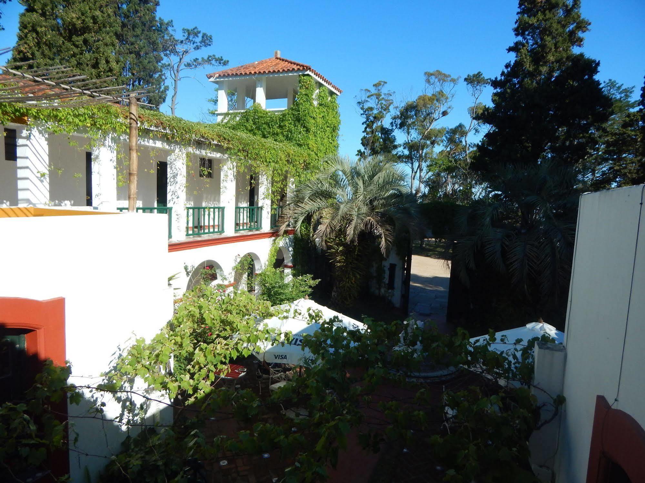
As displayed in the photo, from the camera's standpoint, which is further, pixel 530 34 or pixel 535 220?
pixel 530 34

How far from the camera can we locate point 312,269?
15.8 meters

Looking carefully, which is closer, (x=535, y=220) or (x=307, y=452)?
(x=307, y=452)

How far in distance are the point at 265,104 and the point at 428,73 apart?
21891 millimetres

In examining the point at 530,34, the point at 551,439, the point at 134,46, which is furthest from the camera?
the point at 134,46

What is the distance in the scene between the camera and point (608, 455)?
8.15 feet

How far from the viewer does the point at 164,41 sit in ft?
105

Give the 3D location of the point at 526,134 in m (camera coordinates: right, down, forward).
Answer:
(8.16, -4.27, 16.70)

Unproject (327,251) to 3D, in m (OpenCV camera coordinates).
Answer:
(0.18, 0.35, 14.20)

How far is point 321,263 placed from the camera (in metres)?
16.0

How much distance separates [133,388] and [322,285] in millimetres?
10787

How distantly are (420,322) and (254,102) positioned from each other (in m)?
10.3

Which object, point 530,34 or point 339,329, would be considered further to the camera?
point 530,34

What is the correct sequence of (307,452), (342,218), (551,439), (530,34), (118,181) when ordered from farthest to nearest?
1. (530,34)
2. (342,218)
3. (118,181)
4. (551,439)
5. (307,452)

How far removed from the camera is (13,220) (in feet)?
13.5

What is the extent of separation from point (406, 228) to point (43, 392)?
11420 millimetres

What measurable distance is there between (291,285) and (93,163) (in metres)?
6.37

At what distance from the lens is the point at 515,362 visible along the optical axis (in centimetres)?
451

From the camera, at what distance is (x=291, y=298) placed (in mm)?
12688

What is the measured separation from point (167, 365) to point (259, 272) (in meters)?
7.86

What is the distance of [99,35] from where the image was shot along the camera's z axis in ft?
67.7

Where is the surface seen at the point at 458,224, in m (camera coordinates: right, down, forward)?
(4.07, -0.50, 12.48)

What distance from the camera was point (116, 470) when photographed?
5016mm
